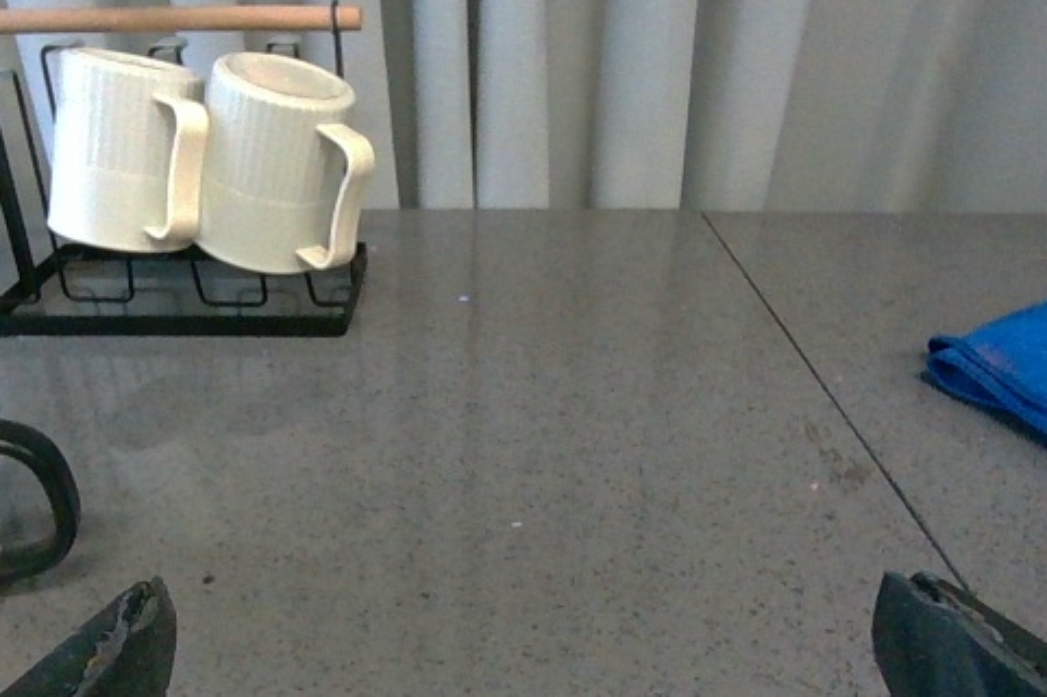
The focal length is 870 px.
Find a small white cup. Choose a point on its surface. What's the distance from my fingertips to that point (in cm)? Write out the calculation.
Where the fingertips would meet: at (496, 597), depth ≈ 10.0 cm
Small white cup: at (129, 120), depth ≈ 45.6 cm
Ahead = object depth - fingertip depth = 45.6 - 10.0 = 35.6 cm
Right of the fingertips ≈ -16.6 cm
Down from the fingertips ≈ -17.1 cm
Total distance = √(ahead² + right² + down²) = √(35.6² + (-16.6)² + (-17.1)²) = 42.8 cm
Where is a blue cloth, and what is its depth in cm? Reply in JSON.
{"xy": [1043, 364], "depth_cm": 43.4}
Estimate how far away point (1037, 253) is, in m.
0.627
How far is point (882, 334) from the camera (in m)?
0.520
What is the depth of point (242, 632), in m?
0.314
